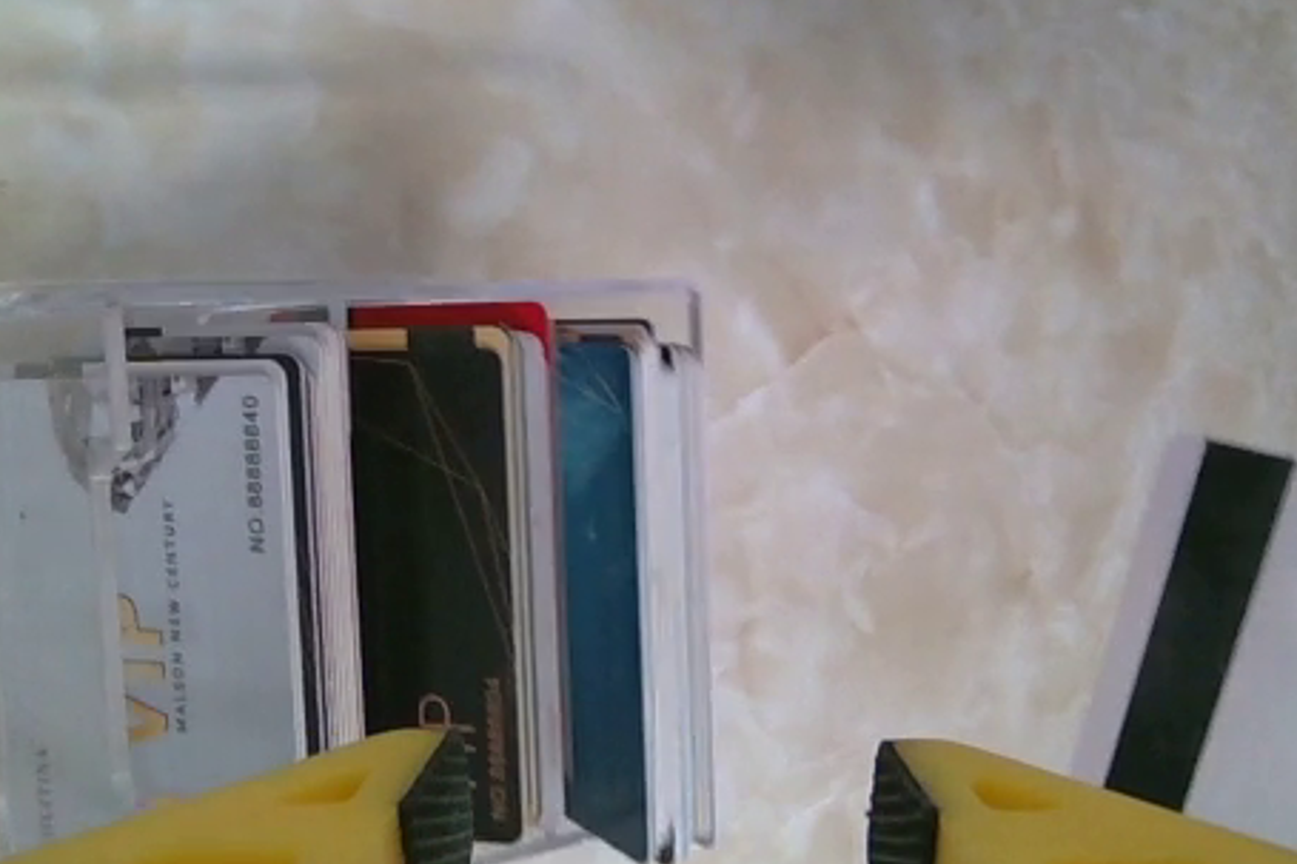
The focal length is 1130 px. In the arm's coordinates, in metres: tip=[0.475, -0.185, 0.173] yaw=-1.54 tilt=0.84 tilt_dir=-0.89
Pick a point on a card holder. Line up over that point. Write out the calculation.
Card holder: at (101, 697)
Where the gripper would land: (204, 601)
Gap right in the image ≈ -0.011 m
Gap up in the image ≈ -0.018 m
Image right, in the arm's axes = (cos(yaw), sin(yaw)) = (cos(-1.54), sin(-1.54)) = (0.031, -1.000)
Image up, in the arm's axes = (-sin(yaw), cos(yaw)) = (1.000, 0.031)
Move = gap right × image right + gap up × image up = -0.011 × (0.031, -1.000) + (-0.018) × (1.000, 0.031) = (-0.018, 0.010) m
Goal = tip + move = (0.475, -0.185) + (-0.018, 0.010) = (0.457, -0.175) m
Distance to move = √((-0.018)² + 0.010²) = 0.021 m
Lined up already (within 0.02 m)? 0.021 ≥ 0.02, so no
